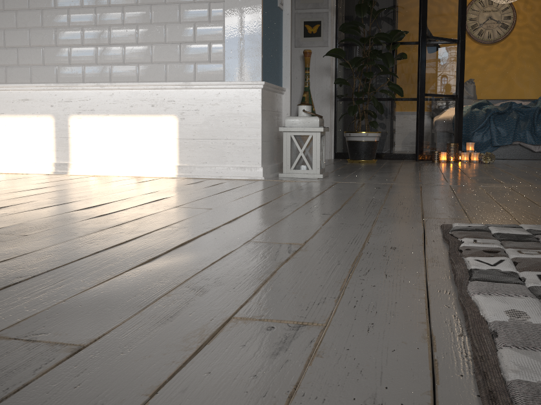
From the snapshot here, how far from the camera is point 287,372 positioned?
28.6 inches

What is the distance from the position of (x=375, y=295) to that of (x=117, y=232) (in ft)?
3.00

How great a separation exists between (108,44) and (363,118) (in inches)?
109

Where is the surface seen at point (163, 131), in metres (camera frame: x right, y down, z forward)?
(-0.67, -0.45, 3.64)

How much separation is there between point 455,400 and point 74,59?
3.58 meters

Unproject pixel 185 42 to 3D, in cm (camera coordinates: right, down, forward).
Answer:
(-52, -99, 351)

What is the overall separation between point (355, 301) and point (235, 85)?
264 cm

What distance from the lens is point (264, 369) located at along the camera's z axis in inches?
29.1

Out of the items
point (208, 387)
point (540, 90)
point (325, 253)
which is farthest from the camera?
point (540, 90)

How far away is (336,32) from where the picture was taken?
600cm

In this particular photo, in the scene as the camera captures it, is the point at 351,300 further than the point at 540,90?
No

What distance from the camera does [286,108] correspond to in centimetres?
399

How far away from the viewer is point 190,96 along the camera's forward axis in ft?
11.7

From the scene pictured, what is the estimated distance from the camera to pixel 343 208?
7.38 ft

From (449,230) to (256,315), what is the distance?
2.88 ft

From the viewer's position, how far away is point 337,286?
3.69ft

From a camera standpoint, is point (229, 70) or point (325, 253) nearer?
point (325, 253)

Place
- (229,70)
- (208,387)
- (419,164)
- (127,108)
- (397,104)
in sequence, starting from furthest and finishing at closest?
1. (397,104)
2. (419,164)
3. (127,108)
4. (229,70)
5. (208,387)

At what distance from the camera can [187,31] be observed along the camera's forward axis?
3.50 meters

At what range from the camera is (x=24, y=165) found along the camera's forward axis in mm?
3905

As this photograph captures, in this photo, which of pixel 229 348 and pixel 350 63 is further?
pixel 350 63

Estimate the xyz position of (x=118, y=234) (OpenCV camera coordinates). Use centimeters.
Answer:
(-44, 9, 168)

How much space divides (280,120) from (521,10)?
572cm
